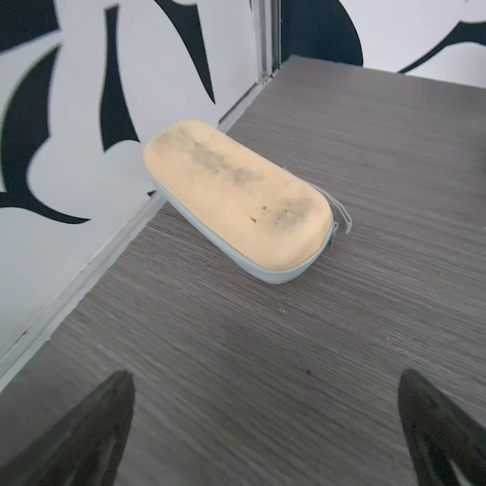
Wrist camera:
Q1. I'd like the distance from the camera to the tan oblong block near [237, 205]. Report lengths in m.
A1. 0.199m

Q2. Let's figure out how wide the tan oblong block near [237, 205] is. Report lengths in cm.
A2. 7.6cm

